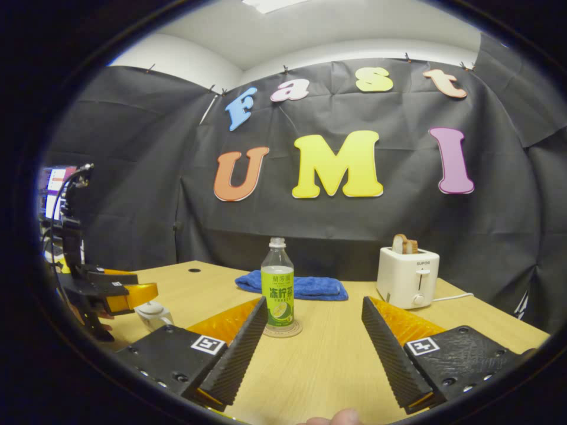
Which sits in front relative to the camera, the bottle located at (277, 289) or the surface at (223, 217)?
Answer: the bottle located at (277, 289)
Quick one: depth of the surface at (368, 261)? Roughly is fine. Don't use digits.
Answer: sixty-one centimetres
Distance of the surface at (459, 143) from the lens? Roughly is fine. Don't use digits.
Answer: forty-four centimetres
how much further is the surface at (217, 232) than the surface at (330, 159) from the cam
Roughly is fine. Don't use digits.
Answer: twenty centimetres
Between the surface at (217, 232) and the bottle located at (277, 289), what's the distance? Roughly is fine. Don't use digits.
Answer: seventy centimetres
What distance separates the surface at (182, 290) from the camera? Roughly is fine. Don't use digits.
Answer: fifty centimetres
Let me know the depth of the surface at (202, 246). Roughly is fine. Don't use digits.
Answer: ninety-eight centimetres
